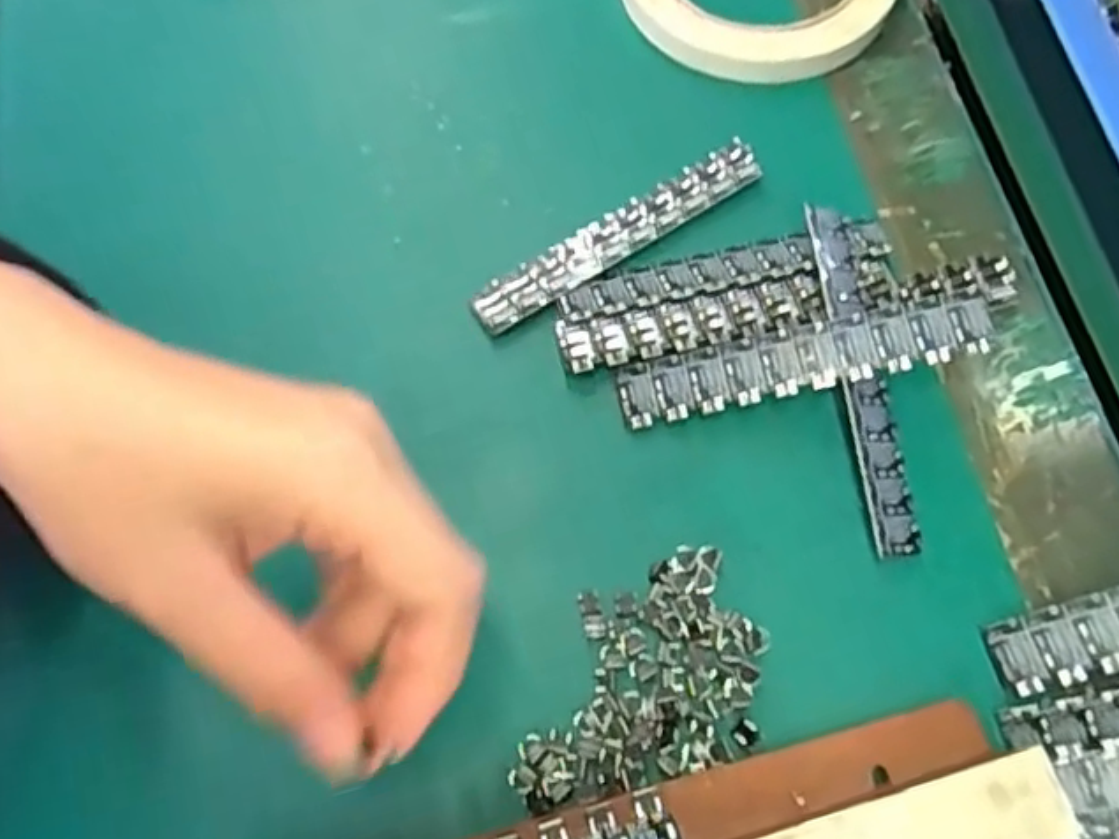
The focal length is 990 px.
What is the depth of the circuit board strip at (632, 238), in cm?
33.0
